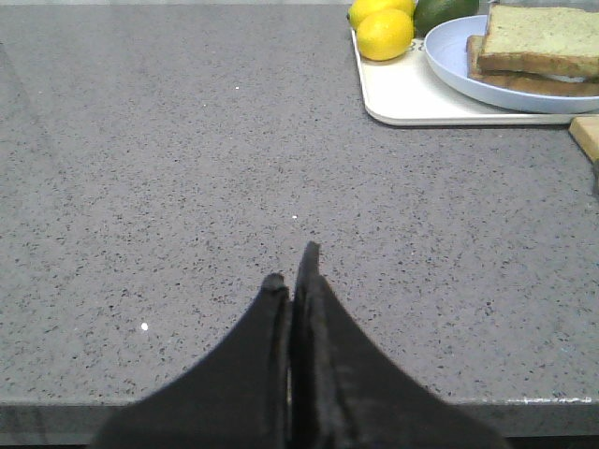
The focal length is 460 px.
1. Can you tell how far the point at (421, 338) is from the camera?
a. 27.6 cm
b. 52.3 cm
a
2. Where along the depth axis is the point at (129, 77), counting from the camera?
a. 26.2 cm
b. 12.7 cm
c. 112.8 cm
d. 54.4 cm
d
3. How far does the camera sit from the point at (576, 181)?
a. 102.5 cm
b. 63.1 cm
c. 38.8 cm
c
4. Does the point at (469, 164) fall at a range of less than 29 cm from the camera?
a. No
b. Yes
a
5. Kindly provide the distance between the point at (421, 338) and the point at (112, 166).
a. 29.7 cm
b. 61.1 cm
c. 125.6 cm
a
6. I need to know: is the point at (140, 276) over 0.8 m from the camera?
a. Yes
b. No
b
